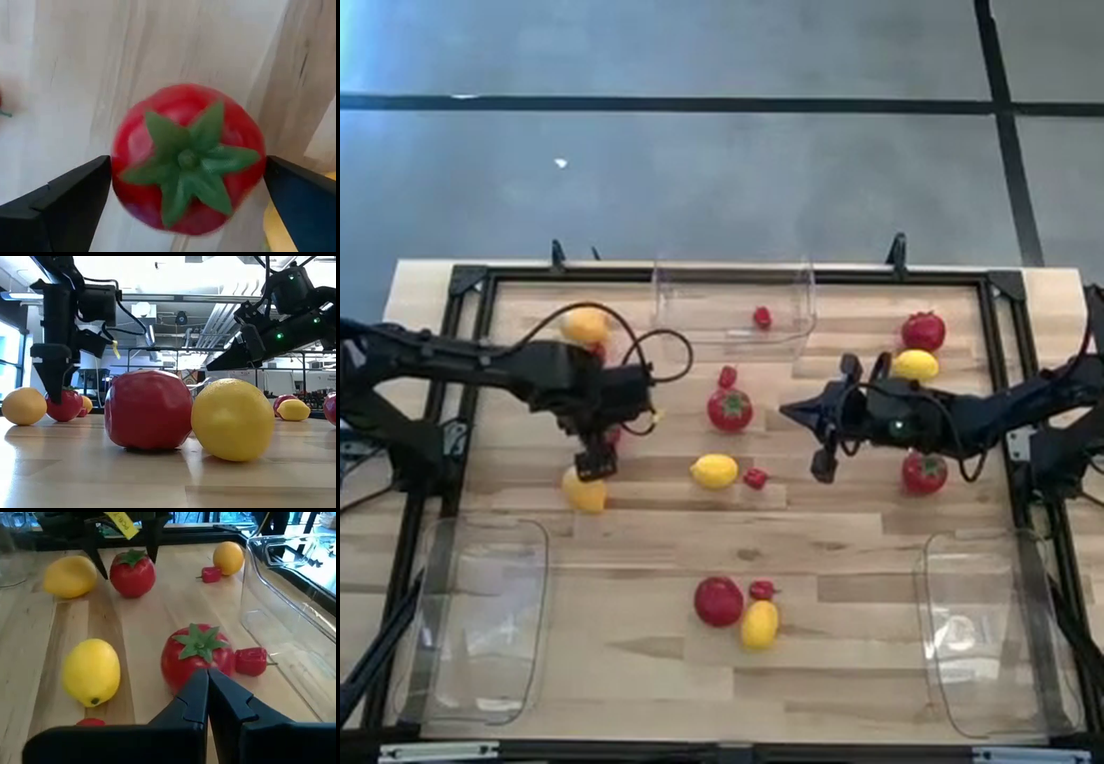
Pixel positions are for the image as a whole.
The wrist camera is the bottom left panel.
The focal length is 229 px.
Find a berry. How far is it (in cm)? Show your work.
Position in the image: (251, 660)
Edges: (251, 648), (251, 676)
Span in the image = 676 - 648 = 28 px
Real span ≈ 3.1 cm
Distance = focal length * real span / span in the image = 229 * 3.1 / 28 = 25.4 cm
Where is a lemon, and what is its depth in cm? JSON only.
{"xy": [91, 669], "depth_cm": 19.4}
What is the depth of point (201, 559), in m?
0.500
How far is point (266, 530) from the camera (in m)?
2.697
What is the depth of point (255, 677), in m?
0.253
